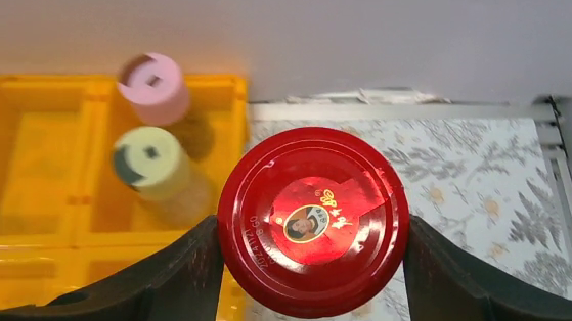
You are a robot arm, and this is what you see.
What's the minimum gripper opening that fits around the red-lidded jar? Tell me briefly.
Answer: Looks like 6.3 centimetres.
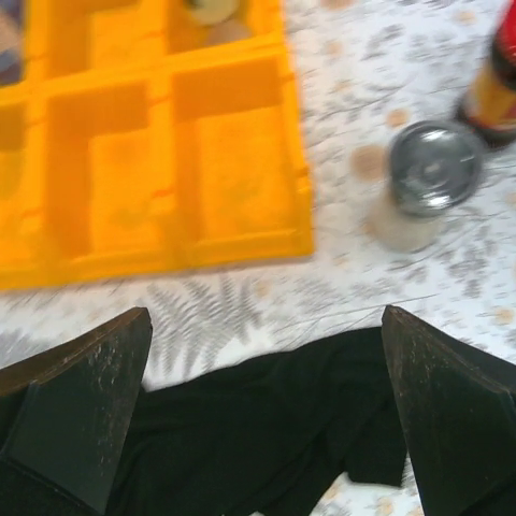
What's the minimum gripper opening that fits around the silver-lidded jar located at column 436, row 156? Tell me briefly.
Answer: Looks like 5.0 centimetres.
